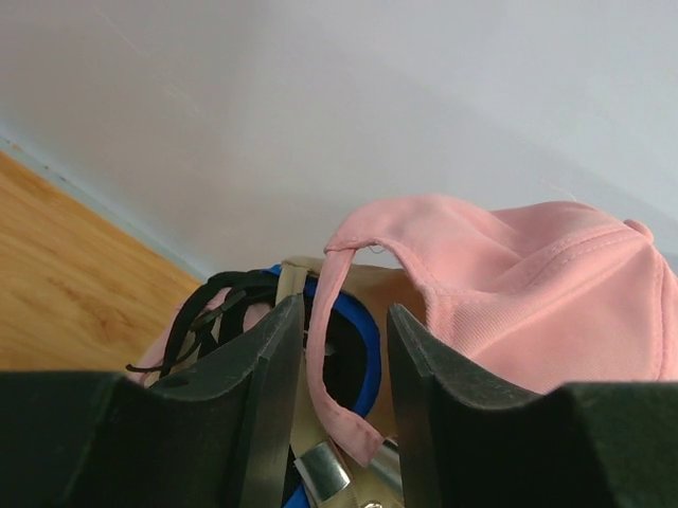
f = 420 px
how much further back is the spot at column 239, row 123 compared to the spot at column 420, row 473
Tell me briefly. By about 46.5 centimeters.
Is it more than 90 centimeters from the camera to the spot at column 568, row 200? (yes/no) No.
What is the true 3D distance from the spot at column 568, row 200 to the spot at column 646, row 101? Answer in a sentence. They're about 17.7 centimeters apart.
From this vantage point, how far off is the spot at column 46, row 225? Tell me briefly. 54.8 centimeters or so.
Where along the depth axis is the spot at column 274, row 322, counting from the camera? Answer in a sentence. I'd estimate 11.5 centimeters.
